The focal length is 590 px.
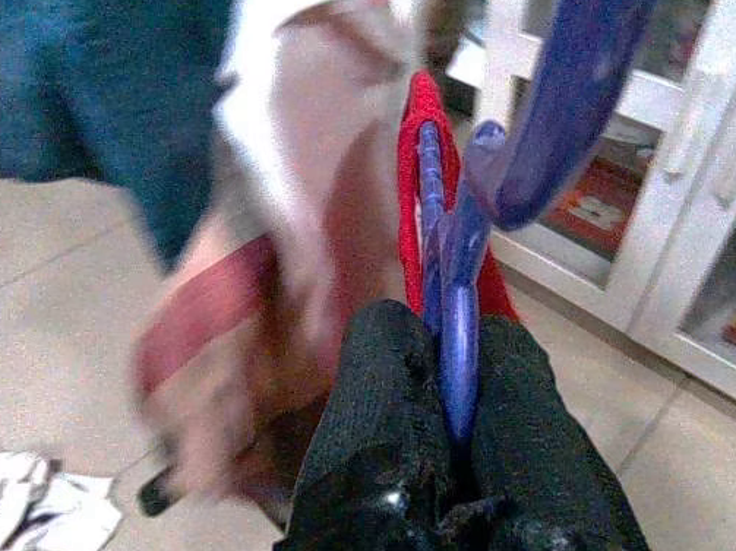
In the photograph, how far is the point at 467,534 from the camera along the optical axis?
0.058 m

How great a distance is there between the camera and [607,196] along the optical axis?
105.1 centimetres

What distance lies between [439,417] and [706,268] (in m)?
0.881

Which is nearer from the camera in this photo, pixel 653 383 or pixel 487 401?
pixel 487 401

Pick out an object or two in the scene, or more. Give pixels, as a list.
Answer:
- purple plastic hanger [504, 154]

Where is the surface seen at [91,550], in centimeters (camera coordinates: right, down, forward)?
(-38.5, 38.3, 83.9)

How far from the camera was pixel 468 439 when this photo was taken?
68 mm

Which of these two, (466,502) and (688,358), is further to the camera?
(688,358)

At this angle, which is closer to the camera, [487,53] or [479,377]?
[479,377]

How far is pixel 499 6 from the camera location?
2.679ft

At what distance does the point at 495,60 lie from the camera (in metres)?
0.871

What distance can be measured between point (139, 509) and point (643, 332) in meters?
0.830

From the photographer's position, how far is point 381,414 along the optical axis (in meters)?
0.063

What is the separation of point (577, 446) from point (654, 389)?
1.029 m

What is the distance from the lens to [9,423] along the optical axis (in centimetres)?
98.9

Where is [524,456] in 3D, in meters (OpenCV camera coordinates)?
(0.016, 0.019, 0.061)

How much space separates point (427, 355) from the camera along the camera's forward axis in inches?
2.89

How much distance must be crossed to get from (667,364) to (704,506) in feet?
0.807
